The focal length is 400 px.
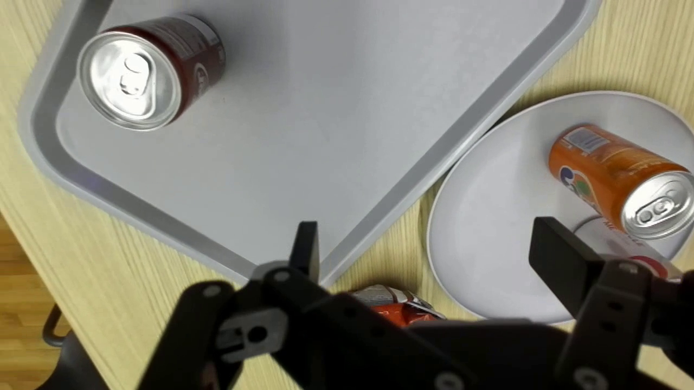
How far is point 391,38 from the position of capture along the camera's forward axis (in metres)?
0.309

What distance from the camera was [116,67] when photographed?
0.703 feet

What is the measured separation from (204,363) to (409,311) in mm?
328

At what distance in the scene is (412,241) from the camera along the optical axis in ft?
1.330

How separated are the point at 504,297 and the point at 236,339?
399mm

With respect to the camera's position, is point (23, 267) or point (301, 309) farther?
point (23, 267)

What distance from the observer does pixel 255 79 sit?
321 millimetres

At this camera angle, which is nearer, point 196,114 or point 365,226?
point 196,114

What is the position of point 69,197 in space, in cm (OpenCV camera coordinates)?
(-26.1, 0.7, 36.8)

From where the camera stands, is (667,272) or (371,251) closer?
(667,272)

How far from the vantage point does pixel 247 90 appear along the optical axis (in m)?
0.325

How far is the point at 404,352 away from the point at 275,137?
28.9 centimetres

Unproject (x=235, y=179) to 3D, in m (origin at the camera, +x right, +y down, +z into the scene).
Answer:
(-0.106, -0.010, 0.362)

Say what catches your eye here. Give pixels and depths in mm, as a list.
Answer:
- plate (483, 233): 399 mm
- dark red can (158, 70): 216 mm
- tray (303, 162): 356 mm
- orange can (618, 175): 276 mm
- silver can (621, 243): 352 mm

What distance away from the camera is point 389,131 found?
13.60 inches

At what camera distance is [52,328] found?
0.907 m

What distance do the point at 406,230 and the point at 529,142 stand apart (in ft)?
0.458

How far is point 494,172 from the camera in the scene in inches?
14.43
